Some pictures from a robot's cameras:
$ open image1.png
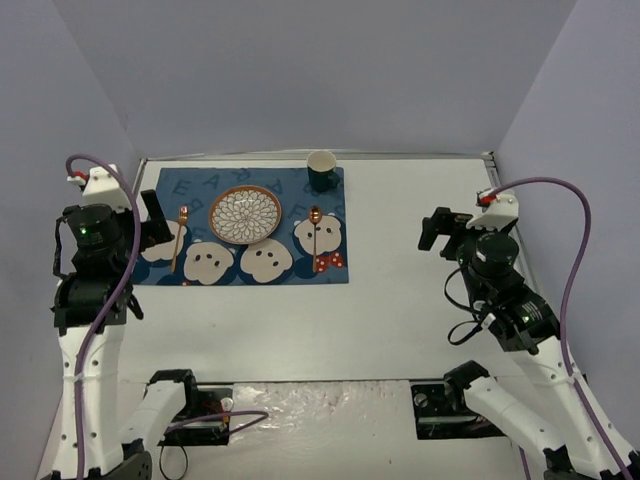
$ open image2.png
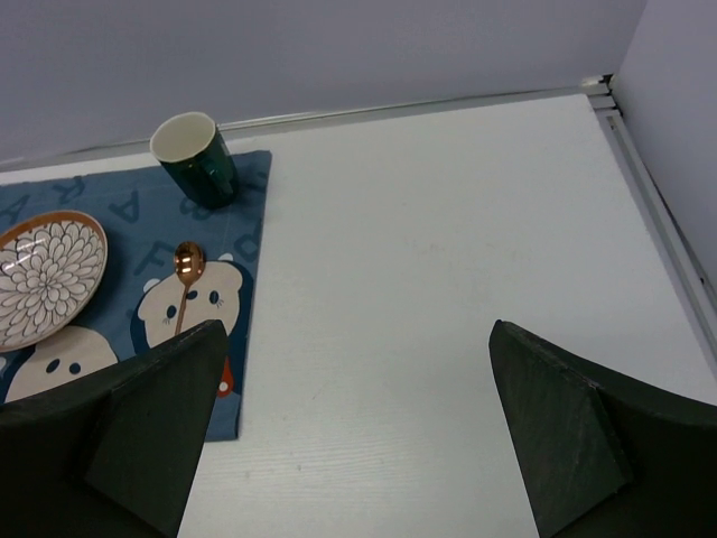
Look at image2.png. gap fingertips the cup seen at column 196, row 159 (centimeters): 43.7
